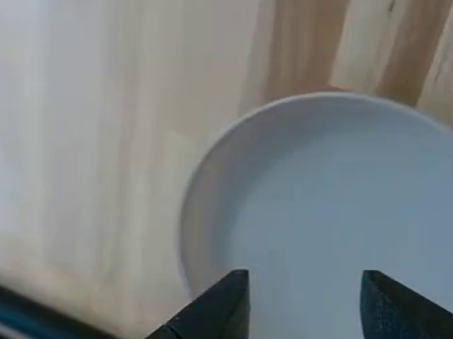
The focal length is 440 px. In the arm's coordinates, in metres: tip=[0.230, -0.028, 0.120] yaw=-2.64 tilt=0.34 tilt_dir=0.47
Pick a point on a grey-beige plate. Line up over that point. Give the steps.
Grey-beige plate: pixel (356, 231)
Spot straight below the gripper: (374, 171)
Error right in the image ≈ -0.008 m
Error up in the image ≈ -0.035 m
Image right, in the arm's axes = (cos(yaw), sin(yaw)) = (cos(-2.64), sin(-2.64)) = (-0.877, -0.481)
Image up, in the arm's axes = (-sin(yaw), cos(yaw)) = (0.481, -0.877)
Move = error right × image right + error up × image up = -0.008 × (-0.877, -0.481) + (-0.035) × (0.481, -0.877) = (-0.010, 0.035) m
Target = tip + move = (0.230, -0.028) + (-0.010, 0.035) = (0.220, 0.007) m
Length of the move = √((-0.010)² + 0.035²) = 0.036 m
Lined up already (within 0.02 m)? 0.036 ≥ 0.02, so no
